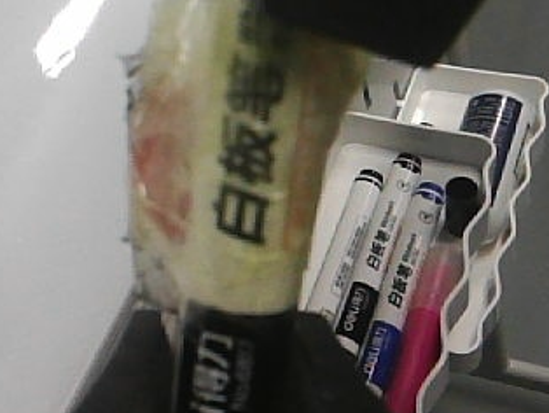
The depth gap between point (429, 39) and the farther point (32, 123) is 157 mm.
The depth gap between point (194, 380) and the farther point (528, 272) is 1131 mm.
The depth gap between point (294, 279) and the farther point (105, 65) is 161 mm.
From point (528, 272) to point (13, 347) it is 1084 mm.
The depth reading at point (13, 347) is 231 mm.
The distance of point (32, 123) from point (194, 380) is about 165 mm.
